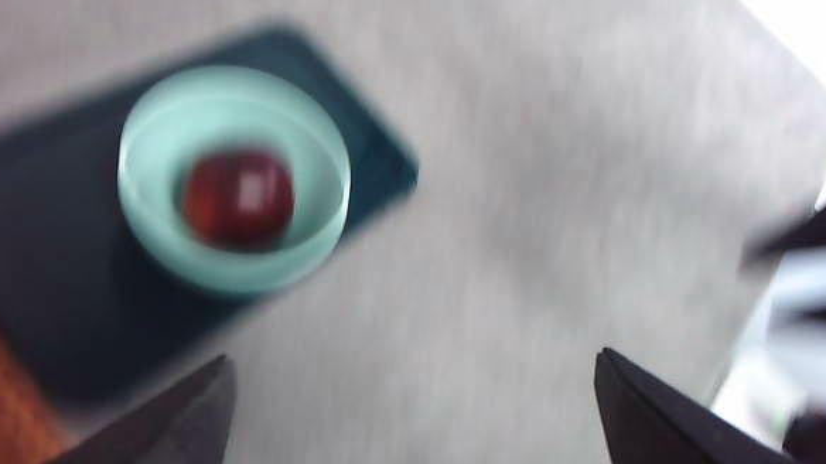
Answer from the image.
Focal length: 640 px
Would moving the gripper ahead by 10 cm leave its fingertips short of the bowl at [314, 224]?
Yes.

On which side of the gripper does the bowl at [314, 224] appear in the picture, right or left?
left

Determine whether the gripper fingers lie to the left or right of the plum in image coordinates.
right

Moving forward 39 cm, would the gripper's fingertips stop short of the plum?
No.

